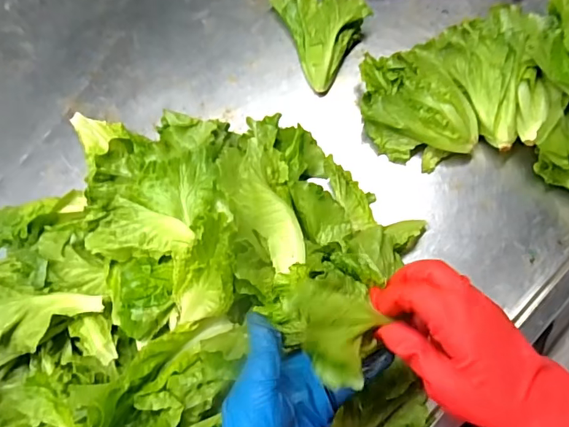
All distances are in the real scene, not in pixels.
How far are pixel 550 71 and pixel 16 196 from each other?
21.27 inches

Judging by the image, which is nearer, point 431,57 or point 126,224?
point 126,224

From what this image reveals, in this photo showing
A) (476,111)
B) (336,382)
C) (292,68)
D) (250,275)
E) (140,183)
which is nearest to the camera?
(336,382)

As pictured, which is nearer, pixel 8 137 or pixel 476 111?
pixel 476 111

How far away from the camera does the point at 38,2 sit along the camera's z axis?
22.81 inches

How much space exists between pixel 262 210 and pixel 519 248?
0.841 ft

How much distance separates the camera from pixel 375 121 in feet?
1.599

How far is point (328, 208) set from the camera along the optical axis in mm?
419

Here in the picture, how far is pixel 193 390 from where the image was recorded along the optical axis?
38.7 cm

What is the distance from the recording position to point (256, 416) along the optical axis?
29.7 cm

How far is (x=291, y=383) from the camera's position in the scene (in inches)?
12.90

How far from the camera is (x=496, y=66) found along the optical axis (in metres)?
0.459

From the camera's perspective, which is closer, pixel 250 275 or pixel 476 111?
pixel 250 275

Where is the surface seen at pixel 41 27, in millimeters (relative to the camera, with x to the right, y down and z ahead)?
(-273, -212, 570)

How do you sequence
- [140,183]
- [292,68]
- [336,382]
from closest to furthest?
[336,382], [140,183], [292,68]

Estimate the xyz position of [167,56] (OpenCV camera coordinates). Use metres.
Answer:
(-0.128, -0.176, 0.550)

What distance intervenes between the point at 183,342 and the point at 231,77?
11.31 inches

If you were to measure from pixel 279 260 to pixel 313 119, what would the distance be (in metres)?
0.200

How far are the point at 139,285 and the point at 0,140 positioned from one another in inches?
10.55

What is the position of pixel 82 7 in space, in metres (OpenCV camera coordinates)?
(-0.229, -0.237, 0.572)

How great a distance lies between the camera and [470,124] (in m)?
0.472

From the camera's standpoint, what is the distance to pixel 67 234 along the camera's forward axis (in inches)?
17.12

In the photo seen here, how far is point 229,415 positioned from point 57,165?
0.348 m
